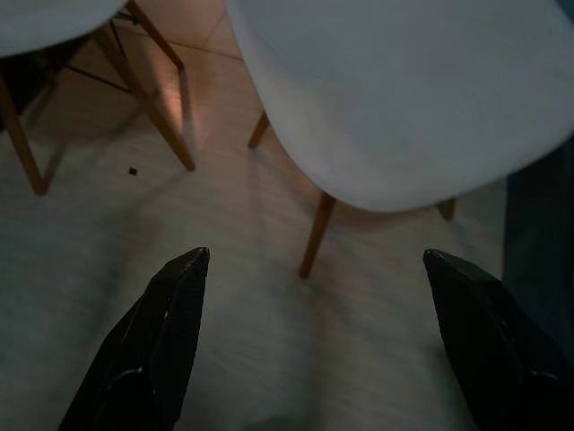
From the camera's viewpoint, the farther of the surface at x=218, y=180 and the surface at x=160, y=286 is the surface at x=218, y=180.
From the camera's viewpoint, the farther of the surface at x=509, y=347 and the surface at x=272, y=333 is the surface at x=272, y=333.
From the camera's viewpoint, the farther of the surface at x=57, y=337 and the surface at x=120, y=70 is the surface at x=57, y=337.
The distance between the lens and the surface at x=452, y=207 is eighty-four centimetres.
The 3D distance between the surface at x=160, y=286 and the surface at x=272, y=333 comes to seventy-two centimetres.
